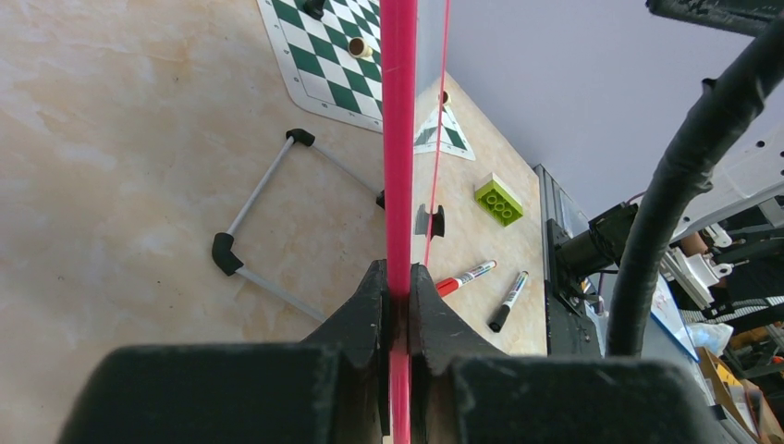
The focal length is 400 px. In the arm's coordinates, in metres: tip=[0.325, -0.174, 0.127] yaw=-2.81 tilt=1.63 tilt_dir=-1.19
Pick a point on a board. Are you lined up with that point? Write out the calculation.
Board: at (333, 80)
Going straight down, the gripper lands at: (262, 374)
Gap right in the picture: about -0.004 m
Gap up in the picture: about 0.322 m
Picture right, in the arm's axes = (cos(yaw), sin(yaw)) = (cos(-2.81), sin(-2.81)) = (-0.946, -0.326)
Picture up, in the arm's axes = (-sin(yaw), cos(yaw)) = (0.326, -0.946)
Move = gap right * picture right + gap up * picture up = -0.004 * (-0.946, -0.326) + 0.322 * (0.326, -0.946) = (0.109, -0.303) m
Target = tip + move = (0.325, -0.174) + (0.109, -0.303) = (0.434, -0.477) m
Length of the move = sqrt(0.109^2 + (-0.303)^2) = 0.322 m
Lined up (within 0.02 m)? 0.322 >= 0.02, so no
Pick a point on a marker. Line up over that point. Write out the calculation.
Marker: at (499, 314)
Going straight down, the gripper lands at: (262, 374)
Gap right in the picture: about 0.231 m
Gap up in the picture: about 0.129 m
Picture right, in the arm's axes = (cos(yaw), sin(yaw)) = (cos(-2.81), sin(-2.81)) = (-0.946, -0.326)
Picture up, in the arm's axes = (-sin(yaw), cos(yaw)) = (0.326, -0.946)
Move = gap right * picture right + gap up * picture up = 0.231 * (-0.946, -0.326) + 0.129 * (0.326, -0.946) = (-0.176, -0.197) m
Target = tip + move = (0.325, -0.174) + (-0.176, -0.197) = (0.149, -0.371) m
Length of the move = sqrt((-0.176)^2 + (-0.197)^2) = 0.264 m
Lined up already (within 0.02 m)? 0.264 >= 0.02, so no
